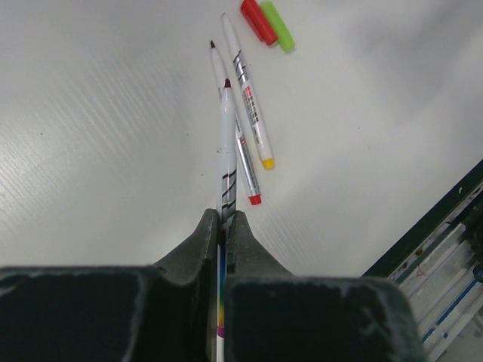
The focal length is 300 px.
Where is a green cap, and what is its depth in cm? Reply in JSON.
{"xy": [285, 41], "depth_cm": 24.8}
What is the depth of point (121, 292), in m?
0.038
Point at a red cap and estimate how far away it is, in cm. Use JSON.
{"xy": [250, 10], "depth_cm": 23.9}
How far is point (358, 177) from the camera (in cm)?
27.4
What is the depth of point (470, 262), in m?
0.316
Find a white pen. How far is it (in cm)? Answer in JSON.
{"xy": [250, 101], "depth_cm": 23.6}
